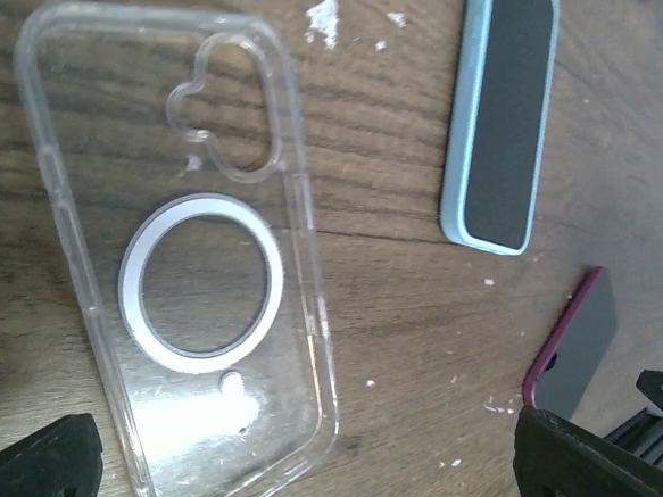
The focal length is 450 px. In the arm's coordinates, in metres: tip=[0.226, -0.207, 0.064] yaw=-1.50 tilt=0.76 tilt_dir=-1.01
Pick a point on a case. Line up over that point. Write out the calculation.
Case: at (113, 76)
Where the gripper would land: (188, 375)
Gap right in the image ~ -0.019 m
Gap up in the image ~ 0.086 m
Image right, in the arm's axes = (cos(yaw), sin(yaw)) = (cos(-1.50), sin(-1.50)) = (0.071, -0.997)
Image up, in the arm's axes = (-sin(yaw), cos(yaw)) = (0.997, 0.071)
Move = gap right * image right + gap up * image up = -0.019 * (0.071, -0.997) + 0.086 * (0.997, 0.071) = (0.084, 0.025) m
New position = tip + move = (0.226, -0.207) + (0.084, 0.025) = (0.310, -0.182) m
Distance to move = sqrt(0.084**2 + 0.025**2) = 0.088 m
Lined up already (within 0.02 m)? 0.088 >= 0.02, so no
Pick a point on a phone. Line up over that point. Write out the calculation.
Phone: at (510, 34)
Where the gripper would land: (188, 375)
Gap right in the image ~ 0.170 m
Gap up in the image ~ 0.142 m
Image right, in the arm's axes = (cos(yaw), sin(yaw)) = (cos(-1.50), sin(-1.50)) = (0.071, -0.997)
Image up, in the arm's axes = (-sin(yaw), cos(yaw)) = (0.997, 0.071)
Move = gap right * image right + gap up * image up = 0.170 * (0.071, -0.997) + 0.142 * (0.997, 0.071) = (0.154, -0.159) m
New position = tip + move = (0.226, -0.207) + (0.154, -0.159) = (0.380, -0.366) m
Distance to move = sqrt(0.154**2 + (-0.159)**2) = 0.221 m
Lined up already (within 0.02 m)? 0.221 >= 0.02, so no
